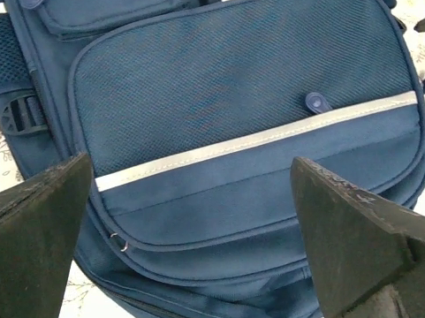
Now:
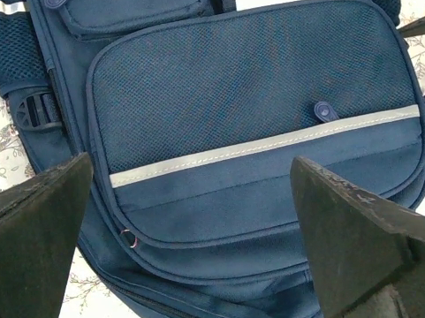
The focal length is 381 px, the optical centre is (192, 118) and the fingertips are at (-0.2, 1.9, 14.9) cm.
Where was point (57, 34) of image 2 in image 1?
[38, 35]
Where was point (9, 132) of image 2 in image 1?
out of view
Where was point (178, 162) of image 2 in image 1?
[166, 161]
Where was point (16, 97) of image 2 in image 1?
[0, 102]
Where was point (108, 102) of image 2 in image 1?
[91, 102]
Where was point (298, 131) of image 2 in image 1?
[289, 124]
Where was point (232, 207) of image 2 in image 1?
[225, 205]
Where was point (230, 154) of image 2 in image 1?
[219, 151]
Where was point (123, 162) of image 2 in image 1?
[109, 165]
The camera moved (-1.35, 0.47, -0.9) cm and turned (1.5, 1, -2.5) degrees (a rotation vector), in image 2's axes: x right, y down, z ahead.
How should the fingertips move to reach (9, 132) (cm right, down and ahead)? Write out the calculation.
Match in image 1: out of view, so can't triangulate
Depth by eye ≈ 33.9 cm
Right of the camera = (x - centre x) · depth / focal length = (9 - 192) · 33.9 / 381 = -16.3 cm
Down from the camera = (y - centre y) · depth / focal length = (132 - 118) · 33.9 / 381 = 1.2 cm
Offset = (right, down, depth) - fingertips = (-16.3, 1.2, 33.9) - (-0.2, 1.9, 14.9) = (-16.1, -0.7, 19.0) cm
Between the fingers? no
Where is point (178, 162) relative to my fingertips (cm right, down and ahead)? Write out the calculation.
Match in image 1: (166, 161)
Lens distortion: small
Without the rotation = (166, 161) rotated by (-1.5, -1, 2.5) degrees = (157, 170)
Disparity in x = 157 - 178 = -21 px
Pixels from centre = 157 - 192 = -35 px
Depth = (focal length · move right - pixels from centre · move ahead) / disparity = (381 · (-1.35) - (-35) · (-0.9)) / (-21) = (-514.35 - 31.5) / (-21) = -545.85 / (-21) = 26.0 cm
Right of the camera = (x - centre x) · depth / focal length = (178 - 192) · 26.0 / 381 = -1.0 cm
Down from the camera = (y - centre y) · depth / focal length = (162 - 118) · 26.0 / 381 = 3.0 cm
Offset = (right, down, depth) - fingertips = (-1.0, 3.0, 26.0) - (-0.2, 1.9, 14.9) = (-0.8, 1.1, 11.1) cm
Between the fingers? no
